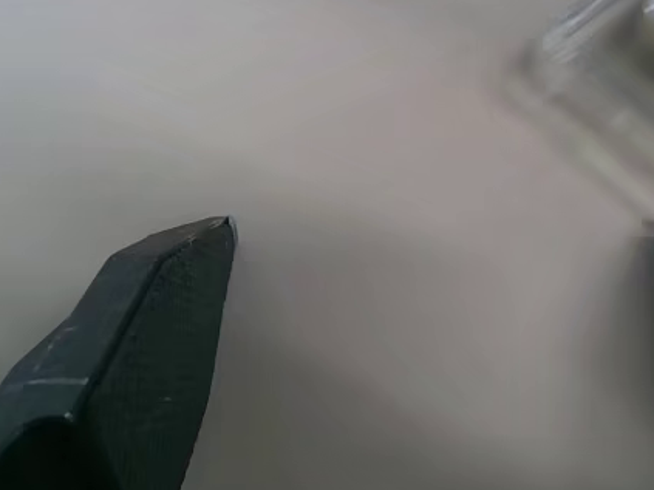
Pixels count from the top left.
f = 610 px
Does the point at (552,197) lie beyond 0.05 metres of the camera? (Y/N)
Answer:
Y.
What's the distance from my viewpoint to the point at (592,163) in meters? Roughly is fine.
Answer:
0.10 metres.
Judge whether the point at (486,156) lies more than 0.06 metres away from the camera. (Y/N)
Answer:
Y.
